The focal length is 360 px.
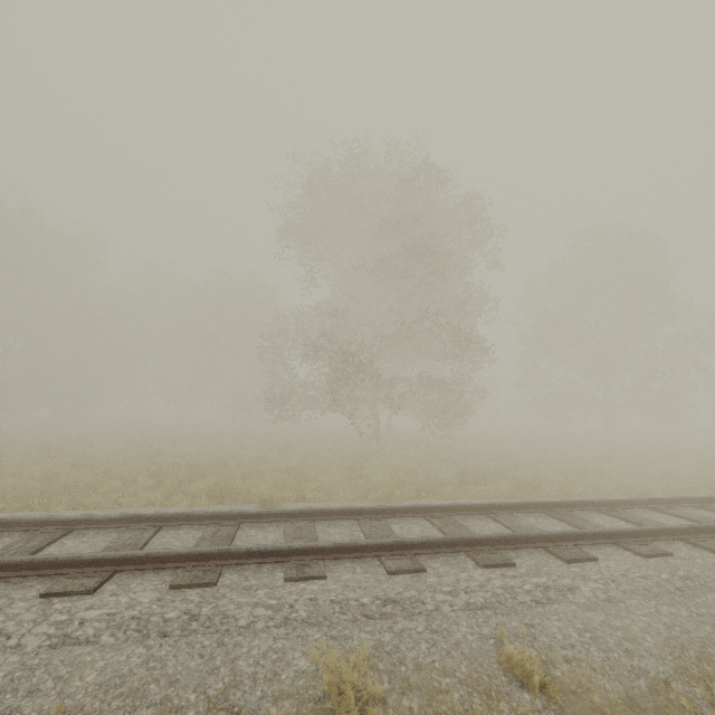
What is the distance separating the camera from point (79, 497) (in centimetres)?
859

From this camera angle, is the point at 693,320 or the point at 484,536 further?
the point at 693,320

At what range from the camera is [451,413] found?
695 inches

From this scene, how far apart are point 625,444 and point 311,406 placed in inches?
795

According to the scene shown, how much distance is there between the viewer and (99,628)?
11.0 feet

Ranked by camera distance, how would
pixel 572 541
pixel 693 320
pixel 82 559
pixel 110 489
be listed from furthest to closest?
pixel 693 320
pixel 110 489
pixel 572 541
pixel 82 559

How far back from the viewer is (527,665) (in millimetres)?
2961

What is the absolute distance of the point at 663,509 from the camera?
7.16 metres

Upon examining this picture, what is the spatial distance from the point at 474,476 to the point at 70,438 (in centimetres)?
2035

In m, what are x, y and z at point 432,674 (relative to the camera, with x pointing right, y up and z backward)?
(0.63, -2.65, -3.00)

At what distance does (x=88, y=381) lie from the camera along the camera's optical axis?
106 ft

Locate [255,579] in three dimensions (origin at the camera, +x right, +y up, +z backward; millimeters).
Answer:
(-1181, -2561, -4129)

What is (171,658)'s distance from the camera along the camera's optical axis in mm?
3061

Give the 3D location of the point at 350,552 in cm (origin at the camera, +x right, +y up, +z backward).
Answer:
(-10, -256, -470)

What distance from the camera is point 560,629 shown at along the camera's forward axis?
3.57 m

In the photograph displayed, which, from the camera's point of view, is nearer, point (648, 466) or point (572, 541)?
point (572, 541)

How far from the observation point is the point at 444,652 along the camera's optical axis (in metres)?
3.21

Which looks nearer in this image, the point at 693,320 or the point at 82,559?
the point at 82,559

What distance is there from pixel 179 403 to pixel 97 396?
26.0ft

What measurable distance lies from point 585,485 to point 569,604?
775 centimetres

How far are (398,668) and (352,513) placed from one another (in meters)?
3.25

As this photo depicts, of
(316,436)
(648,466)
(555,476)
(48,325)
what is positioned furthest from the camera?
(48,325)
